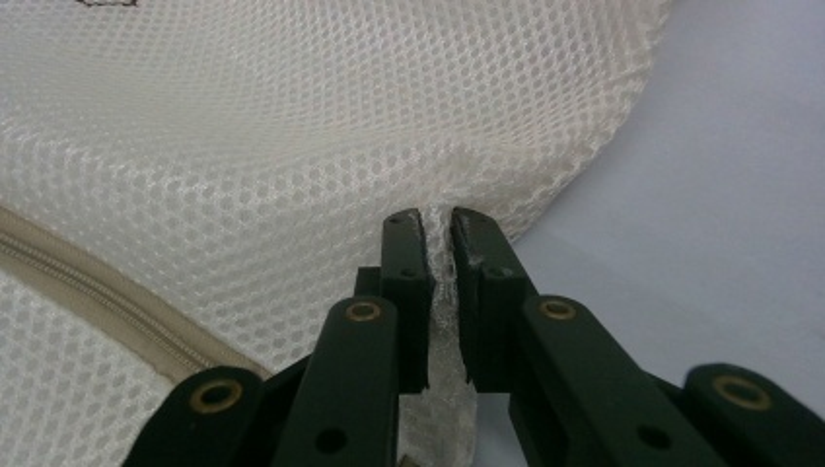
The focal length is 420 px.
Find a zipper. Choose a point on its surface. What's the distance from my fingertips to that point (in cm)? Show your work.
Where the fingertips would meet: pixel (445, 257), depth ~ 11.2 cm
Zipper: pixel (88, 283), depth ~ 11.1 cm
Forward = object depth - fingertip depth = 11.1 - 11.2 = -0.1 cm
Right of the fingertips ~ -9.4 cm
Down from the fingertips ~ 0.7 cm
Distance = sqrt(forward**2 + right**2 + down**2) = sqrt((-0.1)**2 + (-9.4)**2 + 0.7**2) = 9.4 cm
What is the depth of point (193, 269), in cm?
10.5
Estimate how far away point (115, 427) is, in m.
0.097
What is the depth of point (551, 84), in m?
0.126
